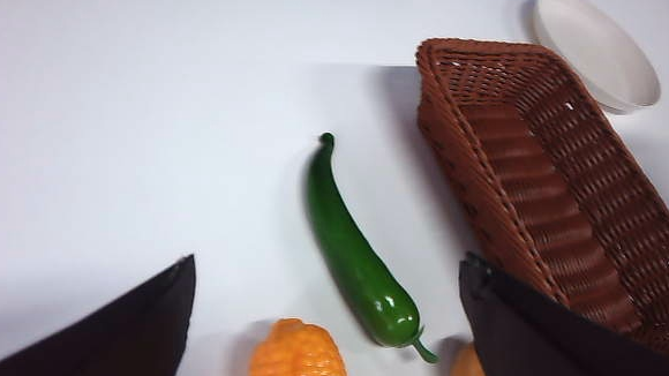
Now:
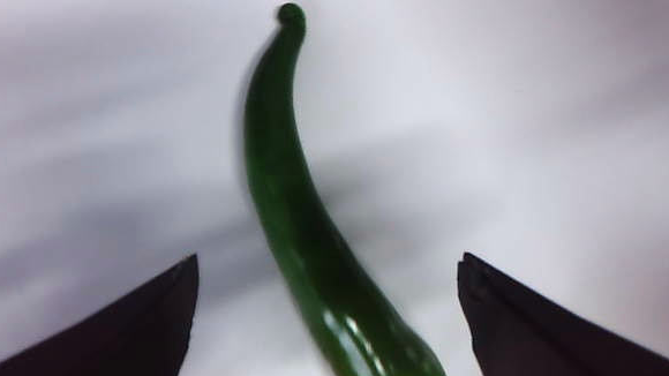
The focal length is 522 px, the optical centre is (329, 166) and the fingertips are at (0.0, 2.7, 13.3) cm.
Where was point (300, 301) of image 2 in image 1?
[337, 278]
